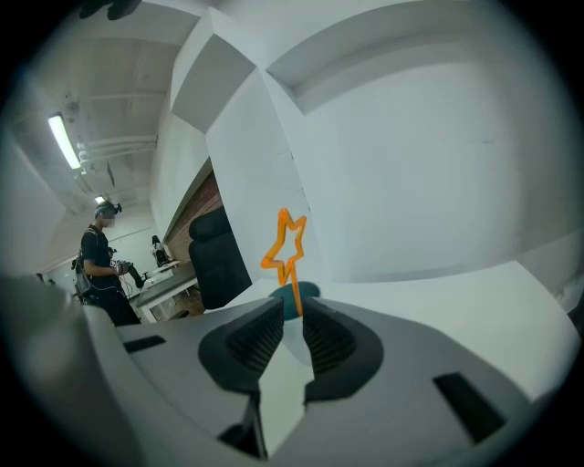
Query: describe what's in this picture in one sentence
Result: A fisheye view past a gripper's dark ribbed fingers shows an orange star-shaped stick upright in a teal base near a white surface, with a person wearing head gear and holding a device standing on the left of a white-walled room.
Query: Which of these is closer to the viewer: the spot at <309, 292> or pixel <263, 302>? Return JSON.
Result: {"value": "pixel <263, 302>"}
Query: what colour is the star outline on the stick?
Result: bright orange
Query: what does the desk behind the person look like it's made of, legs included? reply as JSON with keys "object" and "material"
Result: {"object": "desk legs", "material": "looks like painted metal"}
